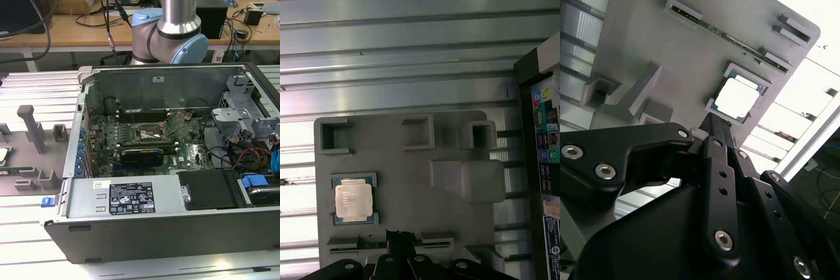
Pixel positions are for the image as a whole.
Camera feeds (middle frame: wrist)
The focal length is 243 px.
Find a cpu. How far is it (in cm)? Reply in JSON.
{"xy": [354, 200], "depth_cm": 28.2}
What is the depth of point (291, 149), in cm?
30.6
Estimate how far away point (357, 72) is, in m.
0.31
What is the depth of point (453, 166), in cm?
19.0
